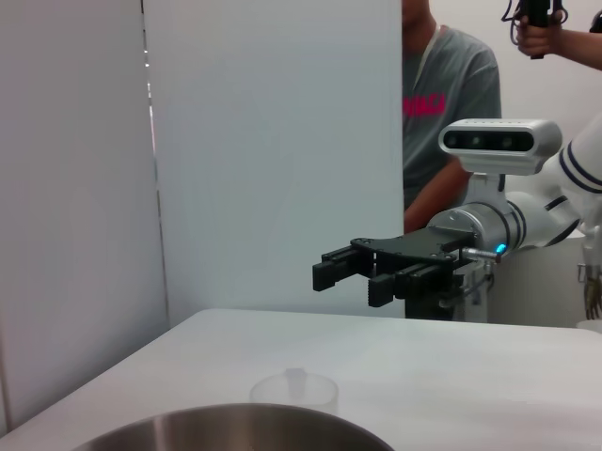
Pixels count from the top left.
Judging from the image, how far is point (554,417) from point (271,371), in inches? About 12.0in.
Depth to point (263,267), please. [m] About 0.912m.
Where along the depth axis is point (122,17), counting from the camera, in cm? About 80.3cm.
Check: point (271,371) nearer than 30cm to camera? Nope.
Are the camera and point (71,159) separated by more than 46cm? Yep.
